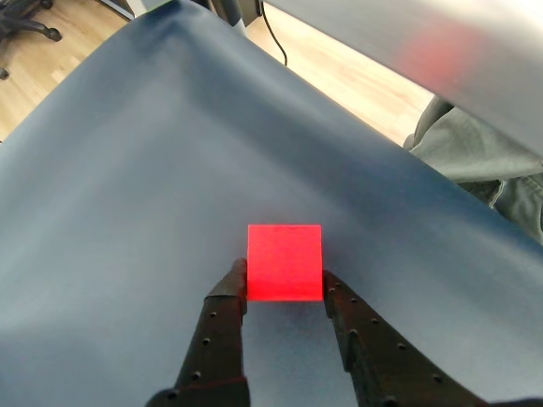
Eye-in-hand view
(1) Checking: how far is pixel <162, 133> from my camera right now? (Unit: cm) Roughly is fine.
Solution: approximately 18 cm
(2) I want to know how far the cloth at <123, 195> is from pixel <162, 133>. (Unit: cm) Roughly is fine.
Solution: approximately 5 cm
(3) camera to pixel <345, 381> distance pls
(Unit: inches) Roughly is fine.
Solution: approximately 5 in
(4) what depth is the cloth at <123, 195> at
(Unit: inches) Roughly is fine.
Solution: approximately 7 in
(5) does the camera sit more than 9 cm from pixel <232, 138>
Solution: yes
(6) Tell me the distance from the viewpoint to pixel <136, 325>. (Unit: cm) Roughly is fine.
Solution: approximately 15 cm
